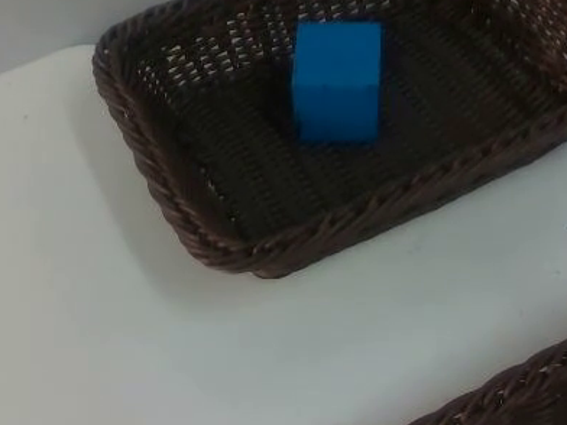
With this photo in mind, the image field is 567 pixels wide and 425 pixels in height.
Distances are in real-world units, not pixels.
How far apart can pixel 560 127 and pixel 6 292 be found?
1.061 feet

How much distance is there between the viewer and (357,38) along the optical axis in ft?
1.68

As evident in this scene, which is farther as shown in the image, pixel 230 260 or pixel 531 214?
pixel 531 214

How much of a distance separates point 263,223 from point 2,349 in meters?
0.16

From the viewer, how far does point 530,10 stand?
0.57 meters

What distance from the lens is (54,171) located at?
56.2cm

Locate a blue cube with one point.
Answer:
(336, 83)

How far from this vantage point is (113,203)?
546mm

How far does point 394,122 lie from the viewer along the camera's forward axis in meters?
0.55

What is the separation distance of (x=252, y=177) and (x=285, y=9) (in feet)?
0.37

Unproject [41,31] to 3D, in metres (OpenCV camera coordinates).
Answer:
(-0.161, -0.121, 0.601)

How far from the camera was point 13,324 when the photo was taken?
0.50 m

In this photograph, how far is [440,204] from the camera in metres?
0.52

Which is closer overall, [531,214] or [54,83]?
[531,214]

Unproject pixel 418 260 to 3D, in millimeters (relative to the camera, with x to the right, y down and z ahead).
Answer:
(78, 28, 510)

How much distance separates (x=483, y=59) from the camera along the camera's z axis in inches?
22.53

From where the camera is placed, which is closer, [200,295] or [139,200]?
[200,295]

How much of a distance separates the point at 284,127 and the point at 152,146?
10.4cm
